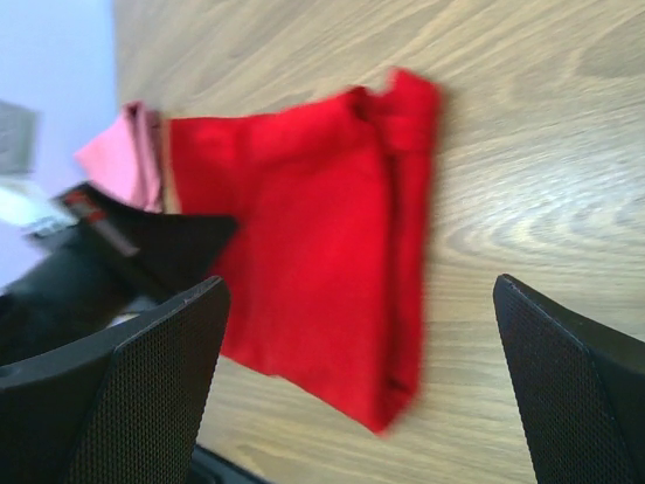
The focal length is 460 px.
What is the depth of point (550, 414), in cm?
10.3
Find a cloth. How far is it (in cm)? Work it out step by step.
Location: (323, 180)
Edge pixels: (298, 106), (369, 428)
Size in pixels = sqrt((369 - 298)**2 + (428 - 106)**2) = 330 px
Real size ~ 21.5 cm
Depth = focal length * real size / size in pixels = 460 * 21.5 / 330 = 30.0 cm
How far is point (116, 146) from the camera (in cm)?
62.4
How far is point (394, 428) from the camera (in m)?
0.287
